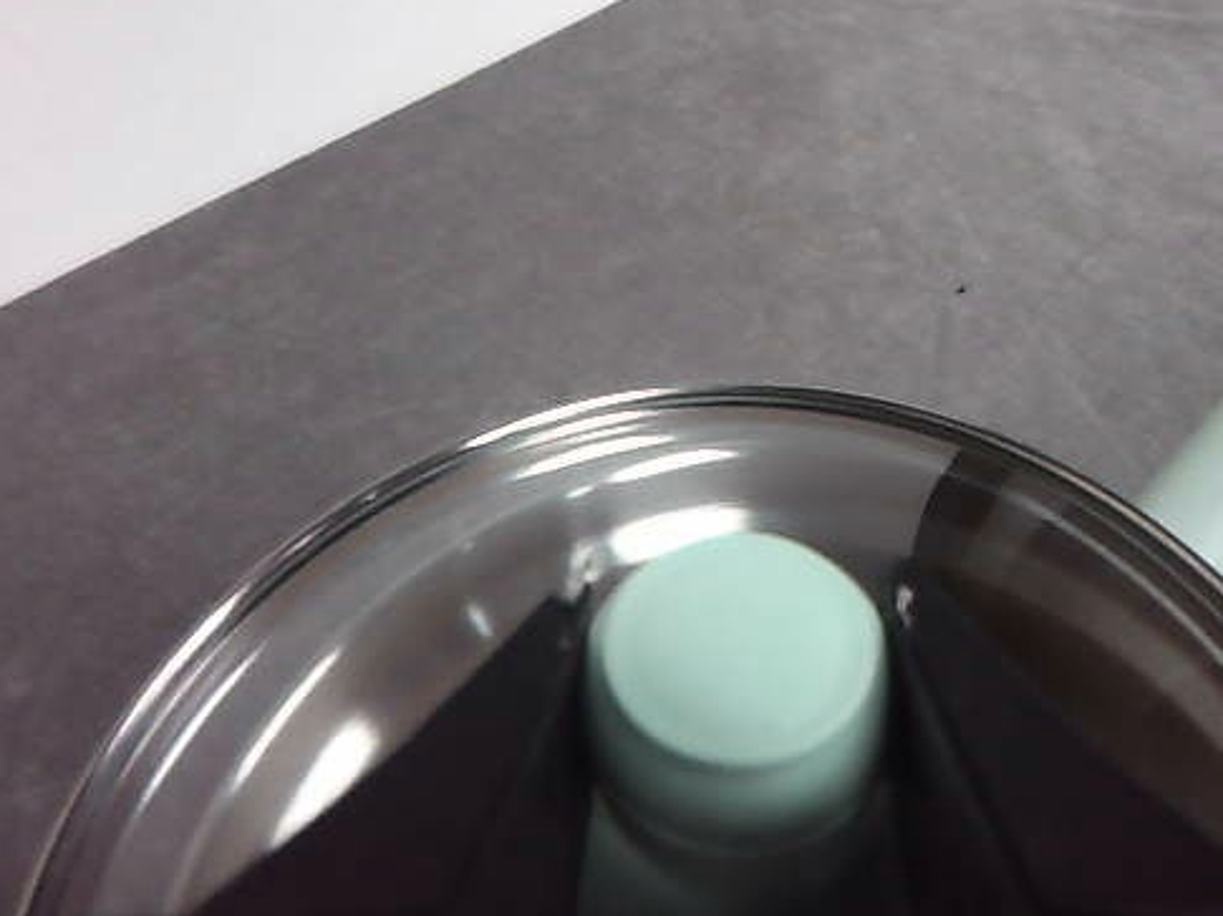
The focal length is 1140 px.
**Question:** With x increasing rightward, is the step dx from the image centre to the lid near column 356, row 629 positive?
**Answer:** No.

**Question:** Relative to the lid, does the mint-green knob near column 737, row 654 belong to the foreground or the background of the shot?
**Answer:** The foreground.

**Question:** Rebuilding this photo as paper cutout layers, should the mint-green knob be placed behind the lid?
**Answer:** No.

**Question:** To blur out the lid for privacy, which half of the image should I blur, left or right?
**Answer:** Left.

